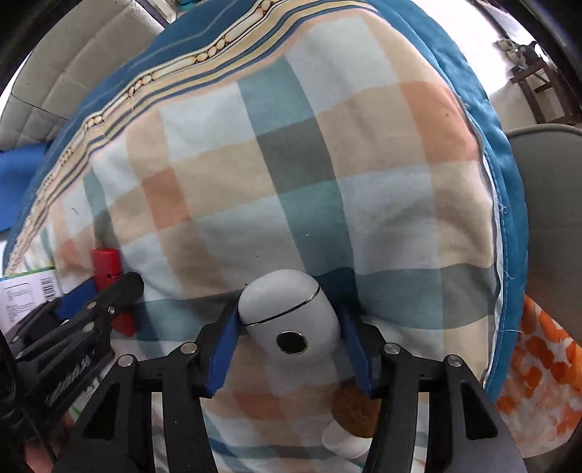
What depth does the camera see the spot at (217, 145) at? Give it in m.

0.087 m

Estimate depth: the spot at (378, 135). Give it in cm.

6.8 cm

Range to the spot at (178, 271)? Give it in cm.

11.0 cm

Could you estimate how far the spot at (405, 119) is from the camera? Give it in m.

0.062 m

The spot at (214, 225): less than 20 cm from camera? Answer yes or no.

yes

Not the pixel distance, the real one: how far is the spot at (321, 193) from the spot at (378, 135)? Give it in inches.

1.3 in

